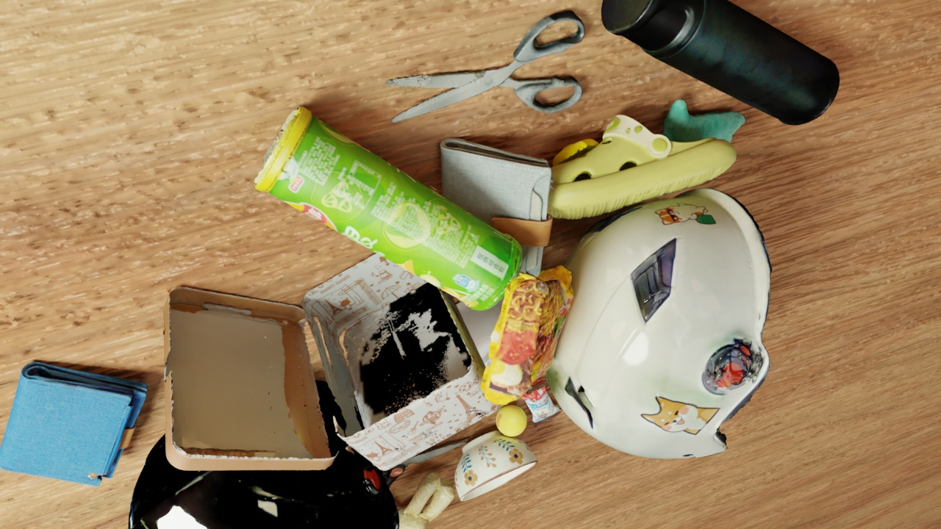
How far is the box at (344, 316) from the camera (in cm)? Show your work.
Edges: (166, 417), (496, 406)
Physical span parallel to the image plane ≈ 29.1 cm
Apparent span = √((496 − 166)² + (417 − 406)²) = 330 px
Focal length ≈ 670 px
Depth = focal length × physical span ÷ apparent span = 670 × 29.1 ÷ 330 = 59.1 cm
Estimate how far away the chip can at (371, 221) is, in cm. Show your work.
Edges: (271, 143), (507, 284)
Physical span parallel to the image plane ≈ 22.1 cm
Apparent span = √((507 − 271)² + (284 − 143)²) = 275 px
Depth = focal length × physical span ÷ apparent span = 670 × 22.1 ÷ 275 = 53.8 cm
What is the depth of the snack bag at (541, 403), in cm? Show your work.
Edges: (534, 384), (551, 417)
Physical span parallel to the image plane ≈ 4.9 cm
Apparent span = √((551 − 534)² + (417 − 384)²) = 37 px
Depth = focal length × physical span ÷ apparent span = 670 × 4.9 ÷ 37 = 88.7 cm
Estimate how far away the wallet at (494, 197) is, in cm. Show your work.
Edges: (441, 141), (537, 274)
Physical span parallel to the image plane ≈ 14.8 cm
Apparent span = √((537 − 441)² + (274 − 141)²) = 164 px
Depth = focal length × physical span ÷ apparent span = 670 × 14.8 ÷ 164 = 60.5 cm
